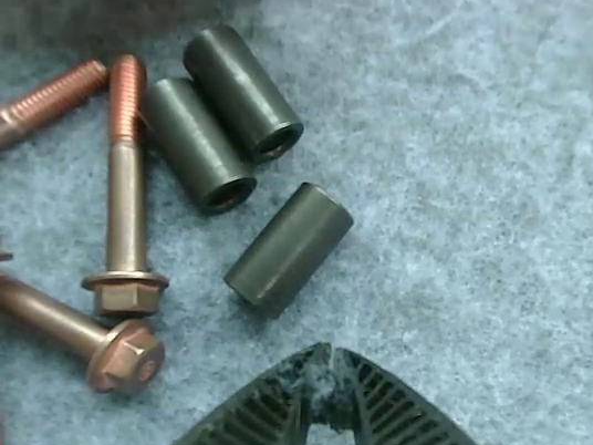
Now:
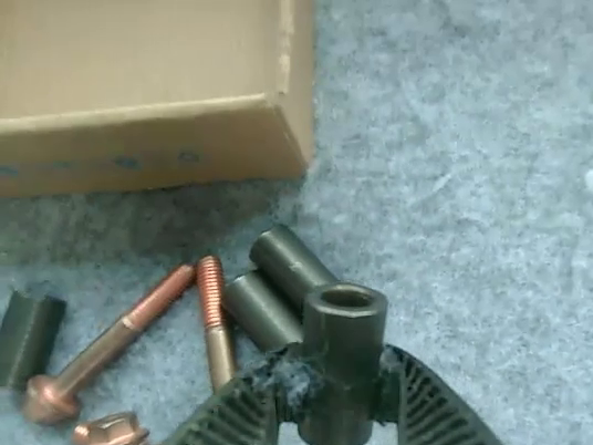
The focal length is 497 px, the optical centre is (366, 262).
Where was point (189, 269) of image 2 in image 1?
[101, 68]
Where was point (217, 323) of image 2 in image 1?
[127, 138]
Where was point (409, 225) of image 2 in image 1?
[391, 70]
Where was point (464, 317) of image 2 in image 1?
[438, 188]
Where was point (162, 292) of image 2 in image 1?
[60, 92]
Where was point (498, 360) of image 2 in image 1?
[471, 245]
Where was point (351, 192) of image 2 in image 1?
[325, 17]
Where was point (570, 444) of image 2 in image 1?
[537, 353]
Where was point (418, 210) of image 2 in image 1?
[405, 55]
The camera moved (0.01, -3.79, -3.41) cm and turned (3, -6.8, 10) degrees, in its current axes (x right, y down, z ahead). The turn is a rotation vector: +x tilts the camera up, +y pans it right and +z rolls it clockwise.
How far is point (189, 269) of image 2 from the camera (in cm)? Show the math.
In image 1: (101, 68)
Lens distortion: small
Without the rotation = (101, 68) rotated by (-3, 6.8, -10) degrees = (151, 147)
Shift in y = 147 - 269 = -122 px
Pixels from centre = 147 - 262 = -115 px
Depth = (focal length * move down - pixels from centre * move ahead) / shift = (497 * (-3.79) - (-115) * (-3.41)) / (-122) = (-1883.63 - 392.15) / (-122) = -2275.78 / (-122) = 18.7 cm
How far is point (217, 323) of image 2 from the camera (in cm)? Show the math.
In image 1: (127, 138)
Lens distortion: small
Without the rotation = (127, 138) rotated by (-3, 6.8, -10) degrees = (183, 206)
Shift in y = 206 - 323 = -117 px
Pixels from centre = 206 - 262 = -56 px
Depth = (focal length * move down - pixels from centre * move ahead) / shift = (497 * (-3.79) - (-56) * (-3.41)) / (-117) = (-1883.63 - 190.96) / (-117) = -2074.59 / (-117) = 17.7 cm
